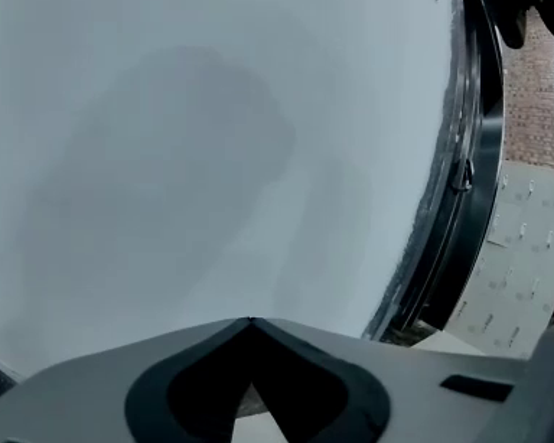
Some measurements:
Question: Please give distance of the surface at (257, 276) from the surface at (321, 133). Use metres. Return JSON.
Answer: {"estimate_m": 0.218}

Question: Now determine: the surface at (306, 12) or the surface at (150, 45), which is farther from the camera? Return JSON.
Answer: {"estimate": "surface at (306, 12)"}

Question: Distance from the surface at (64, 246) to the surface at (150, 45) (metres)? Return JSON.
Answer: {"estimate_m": 0.213}

